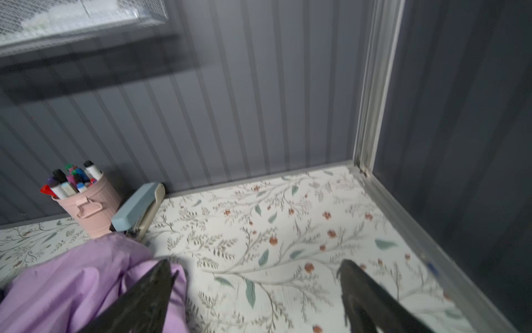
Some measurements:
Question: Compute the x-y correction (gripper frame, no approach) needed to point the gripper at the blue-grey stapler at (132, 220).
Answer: It's 26.3 centimetres left and 18.2 centimetres down in the gripper's frame.

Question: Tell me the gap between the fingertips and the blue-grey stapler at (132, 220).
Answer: My estimate: 39.5 centimetres.

